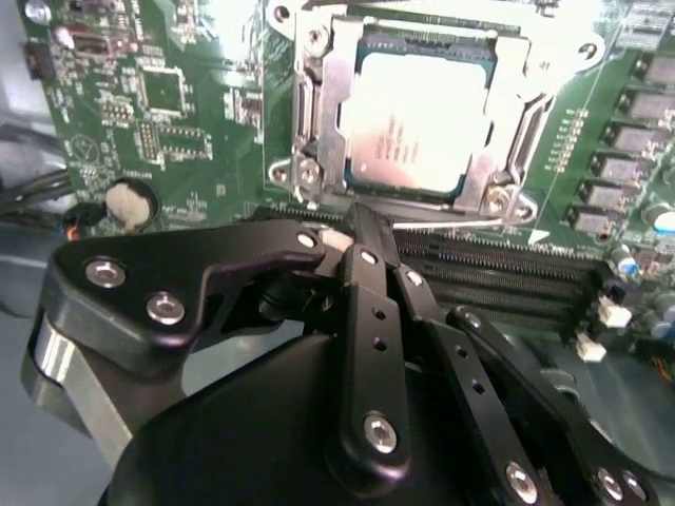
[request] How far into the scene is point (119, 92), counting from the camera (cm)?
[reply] roughly 15.9 cm
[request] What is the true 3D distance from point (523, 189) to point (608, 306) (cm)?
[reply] roughly 5.7 cm
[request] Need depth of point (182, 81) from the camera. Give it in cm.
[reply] roughly 15.2 cm
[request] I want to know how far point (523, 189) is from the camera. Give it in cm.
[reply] roughly 15.4 cm
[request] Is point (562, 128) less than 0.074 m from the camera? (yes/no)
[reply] no
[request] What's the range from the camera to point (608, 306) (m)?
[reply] roughly 0.159 m
